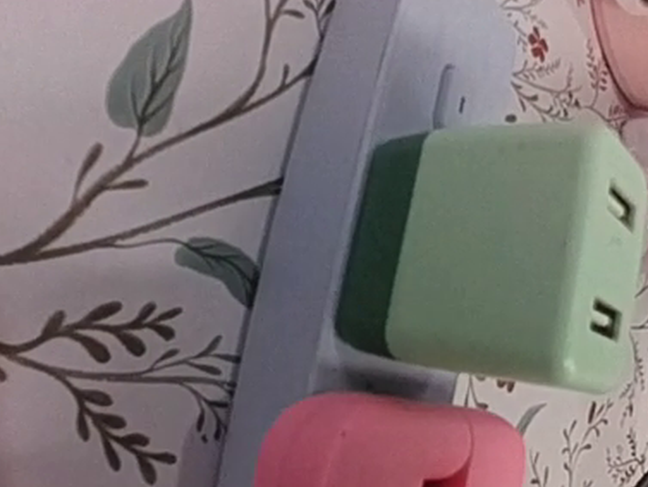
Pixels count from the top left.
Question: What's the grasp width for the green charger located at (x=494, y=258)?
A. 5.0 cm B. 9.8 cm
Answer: A

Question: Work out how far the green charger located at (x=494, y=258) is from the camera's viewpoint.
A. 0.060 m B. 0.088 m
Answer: B

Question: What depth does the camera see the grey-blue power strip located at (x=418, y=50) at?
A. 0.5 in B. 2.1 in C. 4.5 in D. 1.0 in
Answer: C

